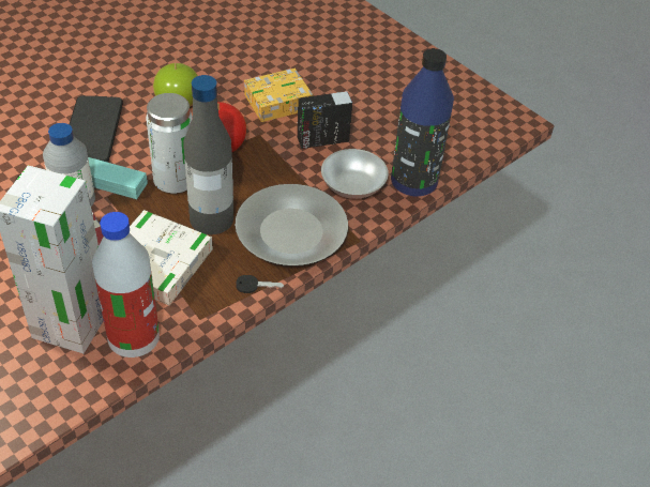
[request] Taking 2 meters as the threshold, is the bottle at 423,127 beyond it from the camera?
[reply] No
[request] what's the real distance the plate at 291,224 to the box at 323,119
Roughly is fine.
[reply] 0.2 meters
[request] What's the straight distance from the bowl at 354,172 over to point 228,122? Roughly is fine.
[reply] 0.2 meters
[request] Guess how far the plate at 291,224 is from the lens. Roughly is fine.
[reply] 1.3 meters
[request] Tell me which of point 87,0 and the box at 323,119 is more distant from the lens.
[reply] Point 87,0
[request] is point 383,133 closer than 0.8 meters to the camera
[reply] No
